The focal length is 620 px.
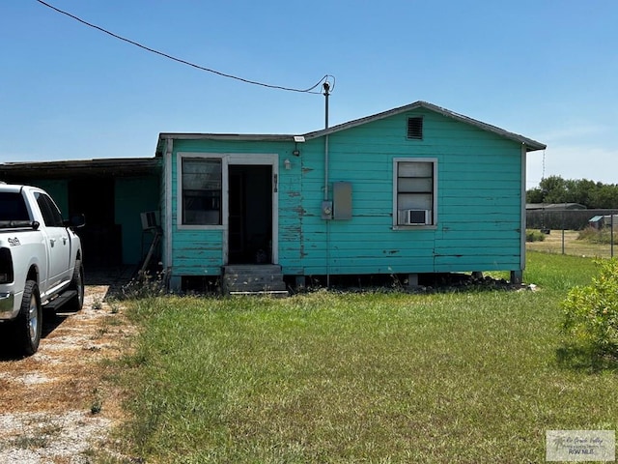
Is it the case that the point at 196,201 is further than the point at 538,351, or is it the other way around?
the point at 196,201

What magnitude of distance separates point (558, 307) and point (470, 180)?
12.5ft

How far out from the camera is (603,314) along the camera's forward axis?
251 inches

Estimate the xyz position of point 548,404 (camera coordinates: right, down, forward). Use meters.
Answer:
(1.83, 1.32, 4.73)

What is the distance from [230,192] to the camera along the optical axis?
14805 millimetres

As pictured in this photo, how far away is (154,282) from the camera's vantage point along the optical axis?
1155 cm

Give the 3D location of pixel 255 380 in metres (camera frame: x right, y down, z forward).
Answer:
(-0.46, 1.28, 5.36)

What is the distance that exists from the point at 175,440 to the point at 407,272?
8988mm

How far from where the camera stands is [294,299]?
35.0ft

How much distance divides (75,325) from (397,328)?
4.35 m

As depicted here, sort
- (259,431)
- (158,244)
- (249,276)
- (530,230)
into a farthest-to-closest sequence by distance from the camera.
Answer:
(530,230) > (158,244) > (249,276) > (259,431)

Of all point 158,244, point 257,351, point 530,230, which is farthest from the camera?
point 530,230

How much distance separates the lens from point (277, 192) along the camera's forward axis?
472 inches

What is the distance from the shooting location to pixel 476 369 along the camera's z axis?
227 inches

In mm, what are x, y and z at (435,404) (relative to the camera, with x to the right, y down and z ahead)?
(961, 1315, 4719)

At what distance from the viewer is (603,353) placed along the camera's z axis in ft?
21.1

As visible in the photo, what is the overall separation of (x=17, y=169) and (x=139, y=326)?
7829 mm

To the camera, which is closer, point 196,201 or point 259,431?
point 259,431

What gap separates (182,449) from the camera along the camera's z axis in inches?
153

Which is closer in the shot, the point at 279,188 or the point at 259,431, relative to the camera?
the point at 259,431

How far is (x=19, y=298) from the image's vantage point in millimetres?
6016

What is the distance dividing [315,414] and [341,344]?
7.95ft

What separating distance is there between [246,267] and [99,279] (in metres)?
4.22
